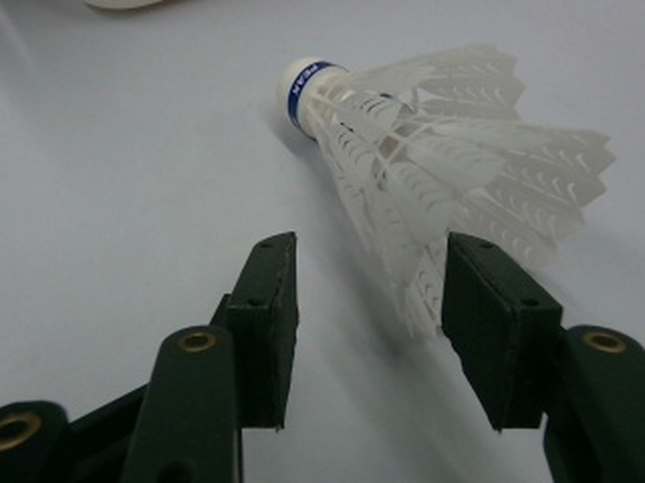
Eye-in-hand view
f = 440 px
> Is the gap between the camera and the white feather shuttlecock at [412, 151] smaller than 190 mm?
Yes.
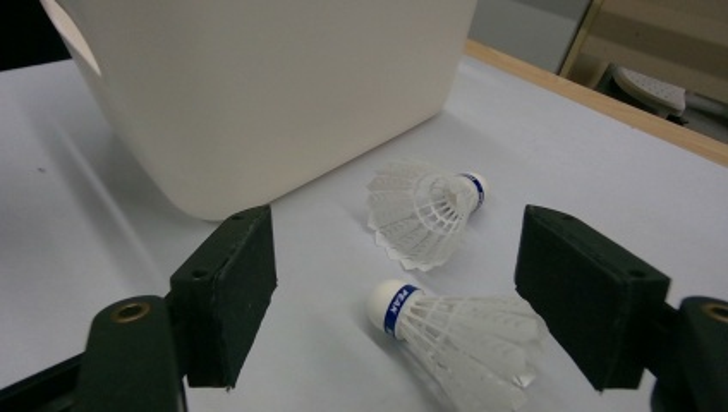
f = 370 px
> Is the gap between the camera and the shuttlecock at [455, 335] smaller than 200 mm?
Yes.
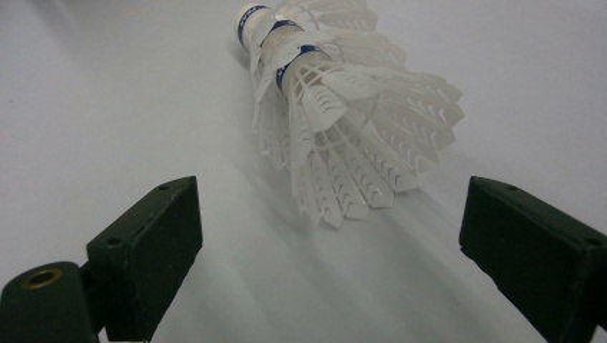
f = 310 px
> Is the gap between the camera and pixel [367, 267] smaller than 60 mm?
No.
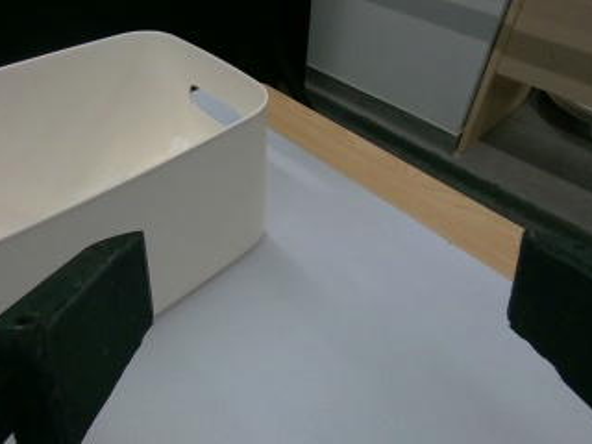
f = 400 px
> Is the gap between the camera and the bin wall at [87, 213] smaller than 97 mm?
No.
